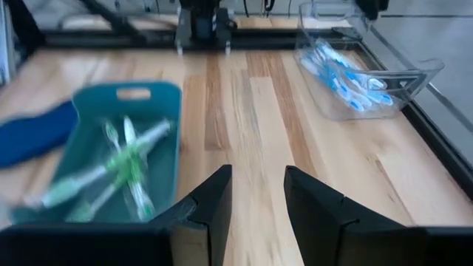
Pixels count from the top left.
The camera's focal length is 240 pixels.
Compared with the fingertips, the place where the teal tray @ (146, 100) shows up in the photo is higher.
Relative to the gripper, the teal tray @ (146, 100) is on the left.
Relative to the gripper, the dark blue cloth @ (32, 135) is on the left.
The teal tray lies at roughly 0.352 m from the camera.
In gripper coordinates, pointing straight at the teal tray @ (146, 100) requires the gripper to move down.
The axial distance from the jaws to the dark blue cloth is 0.230 m.
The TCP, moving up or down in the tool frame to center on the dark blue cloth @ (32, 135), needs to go 0.070 m down.
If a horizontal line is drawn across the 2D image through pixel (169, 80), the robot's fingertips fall below it.
